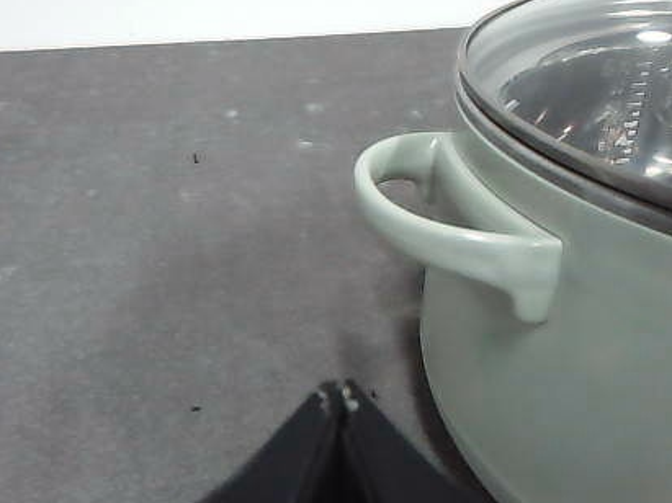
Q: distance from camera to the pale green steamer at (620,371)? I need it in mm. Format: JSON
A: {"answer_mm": 179}
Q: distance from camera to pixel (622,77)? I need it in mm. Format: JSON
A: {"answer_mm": 311}
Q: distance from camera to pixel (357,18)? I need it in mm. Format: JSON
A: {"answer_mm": 777}
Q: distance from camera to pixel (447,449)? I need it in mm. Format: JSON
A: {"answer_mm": 288}
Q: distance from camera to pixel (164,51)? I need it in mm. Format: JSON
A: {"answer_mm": 731}
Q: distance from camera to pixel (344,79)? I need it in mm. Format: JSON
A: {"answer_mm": 658}
